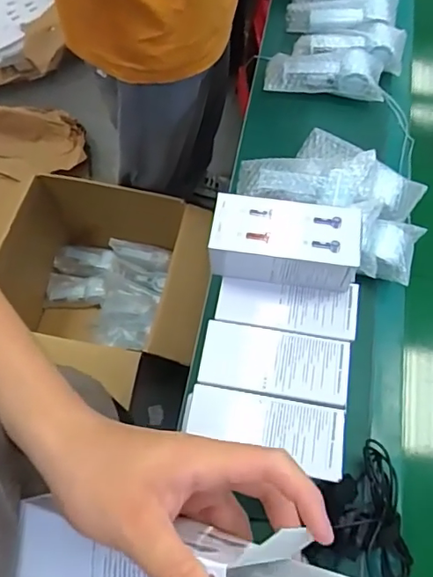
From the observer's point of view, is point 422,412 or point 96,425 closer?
point 96,425

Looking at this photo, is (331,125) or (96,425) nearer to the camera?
(96,425)

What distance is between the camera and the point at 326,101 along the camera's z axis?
918 mm

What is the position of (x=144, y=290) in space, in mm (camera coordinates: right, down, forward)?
(-207, 4, 1539)

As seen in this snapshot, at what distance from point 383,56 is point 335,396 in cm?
67.9

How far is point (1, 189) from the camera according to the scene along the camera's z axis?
1777 millimetres

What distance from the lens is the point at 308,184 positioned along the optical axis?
762 millimetres

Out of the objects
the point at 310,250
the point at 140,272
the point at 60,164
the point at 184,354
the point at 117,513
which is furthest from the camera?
the point at 60,164

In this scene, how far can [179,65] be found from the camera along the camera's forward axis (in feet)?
2.98

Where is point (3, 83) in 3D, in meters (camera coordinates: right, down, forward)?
(-0.818, -0.791, 2.013)

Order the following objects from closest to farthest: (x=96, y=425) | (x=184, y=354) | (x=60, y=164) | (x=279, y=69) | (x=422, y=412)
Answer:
(x=96, y=425), (x=422, y=412), (x=279, y=69), (x=184, y=354), (x=60, y=164)

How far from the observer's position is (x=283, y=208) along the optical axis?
569 millimetres

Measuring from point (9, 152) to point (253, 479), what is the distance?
5.946 ft

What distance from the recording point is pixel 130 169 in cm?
128.7

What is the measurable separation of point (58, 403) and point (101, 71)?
31.35 inches

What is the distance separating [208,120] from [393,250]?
3.114 ft

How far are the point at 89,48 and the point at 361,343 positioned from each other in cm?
66.6

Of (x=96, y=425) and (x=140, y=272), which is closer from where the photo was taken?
(x=96, y=425)

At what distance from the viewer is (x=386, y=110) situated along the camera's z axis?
893 mm

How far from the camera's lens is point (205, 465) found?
28.8 centimetres

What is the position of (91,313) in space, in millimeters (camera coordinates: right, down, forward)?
(-359, 70, 1537)

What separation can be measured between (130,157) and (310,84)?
52.1 centimetres

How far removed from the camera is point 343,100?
91.1 cm
